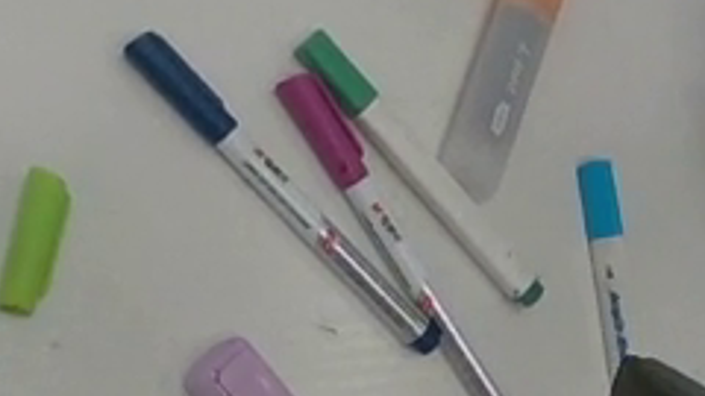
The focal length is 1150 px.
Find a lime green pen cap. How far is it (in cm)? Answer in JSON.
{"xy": [30, 265], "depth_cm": 32.7}
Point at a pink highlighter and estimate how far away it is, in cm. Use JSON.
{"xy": [230, 382], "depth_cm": 34.0}
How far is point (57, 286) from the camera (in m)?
0.338
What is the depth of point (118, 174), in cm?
35.4
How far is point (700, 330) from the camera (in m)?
0.453
